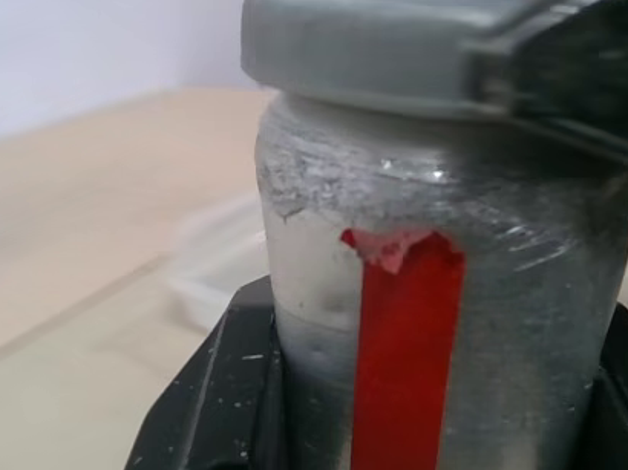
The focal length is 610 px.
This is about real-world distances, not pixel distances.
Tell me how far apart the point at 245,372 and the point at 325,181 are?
0.079 ft

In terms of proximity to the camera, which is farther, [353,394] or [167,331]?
[167,331]

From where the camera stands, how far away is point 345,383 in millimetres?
66

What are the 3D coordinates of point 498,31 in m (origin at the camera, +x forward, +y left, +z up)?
(0.050, -0.015, 0.017)

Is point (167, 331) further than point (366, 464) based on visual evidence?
Yes

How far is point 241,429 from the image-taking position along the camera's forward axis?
6.1cm

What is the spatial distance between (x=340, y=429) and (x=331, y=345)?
0.011 meters

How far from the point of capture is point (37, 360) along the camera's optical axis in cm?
25.0

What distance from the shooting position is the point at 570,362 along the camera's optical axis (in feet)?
0.201

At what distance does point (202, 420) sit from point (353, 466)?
1.7cm

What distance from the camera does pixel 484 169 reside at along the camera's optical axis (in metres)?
0.054

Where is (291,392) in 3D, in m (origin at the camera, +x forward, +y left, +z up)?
(0.072, 0.003, -0.019)

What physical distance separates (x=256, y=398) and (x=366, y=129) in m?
0.030

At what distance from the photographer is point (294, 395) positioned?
7.2 centimetres

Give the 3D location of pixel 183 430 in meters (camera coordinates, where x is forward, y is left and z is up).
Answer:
(0.063, 0.013, -0.020)

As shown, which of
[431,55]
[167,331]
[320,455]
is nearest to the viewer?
[431,55]

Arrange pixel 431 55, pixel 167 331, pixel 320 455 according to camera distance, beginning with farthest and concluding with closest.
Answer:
pixel 167 331, pixel 320 455, pixel 431 55

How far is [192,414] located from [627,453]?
0.045m

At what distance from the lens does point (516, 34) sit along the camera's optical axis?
0.164 feet

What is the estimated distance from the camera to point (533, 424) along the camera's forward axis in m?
0.063

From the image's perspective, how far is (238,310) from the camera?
0.079 meters
